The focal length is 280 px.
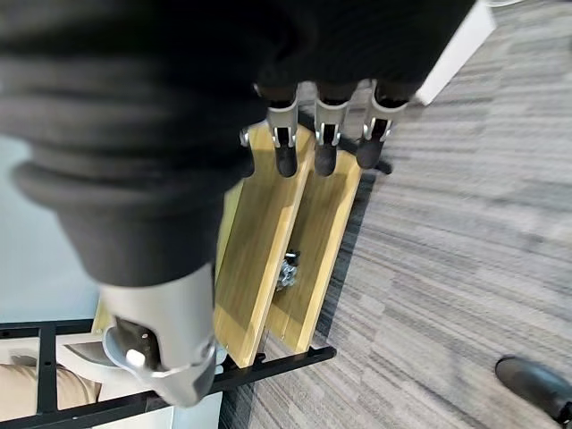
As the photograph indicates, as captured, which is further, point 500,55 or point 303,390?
point 303,390

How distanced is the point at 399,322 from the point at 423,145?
43.6cm

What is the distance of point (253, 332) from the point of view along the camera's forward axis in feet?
2.045

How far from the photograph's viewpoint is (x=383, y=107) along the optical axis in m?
0.117

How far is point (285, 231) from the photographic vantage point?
0.606m

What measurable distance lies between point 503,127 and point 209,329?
0.746 metres

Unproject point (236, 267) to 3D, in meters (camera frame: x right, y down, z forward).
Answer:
(-0.092, 0.101, 0.701)

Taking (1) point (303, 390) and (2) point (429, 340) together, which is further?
(1) point (303, 390)

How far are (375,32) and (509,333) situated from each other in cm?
66.8

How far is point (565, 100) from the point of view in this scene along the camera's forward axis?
514mm

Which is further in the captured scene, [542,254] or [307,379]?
[307,379]

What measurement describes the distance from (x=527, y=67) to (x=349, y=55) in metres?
0.760

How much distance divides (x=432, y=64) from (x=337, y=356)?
82.4cm

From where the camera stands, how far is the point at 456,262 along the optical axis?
1.996 feet

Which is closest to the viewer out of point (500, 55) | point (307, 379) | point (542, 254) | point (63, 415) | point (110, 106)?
point (110, 106)

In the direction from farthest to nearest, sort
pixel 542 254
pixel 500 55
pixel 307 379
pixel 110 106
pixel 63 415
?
1. pixel 307 379
2. pixel 500 55
3. pixel 542 254
4. pixel 63 415
5. pixel 110 106

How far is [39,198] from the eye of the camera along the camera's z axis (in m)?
0.052

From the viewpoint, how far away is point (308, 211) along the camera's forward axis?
80.3cm

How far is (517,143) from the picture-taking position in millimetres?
563

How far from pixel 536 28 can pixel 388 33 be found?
800mm

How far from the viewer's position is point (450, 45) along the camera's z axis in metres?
0.603

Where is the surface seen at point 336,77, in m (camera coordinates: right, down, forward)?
(0.017, -0.040, 0.074)

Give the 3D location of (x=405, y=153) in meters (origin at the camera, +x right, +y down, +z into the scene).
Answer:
(0.342, -0.192, 0.732)
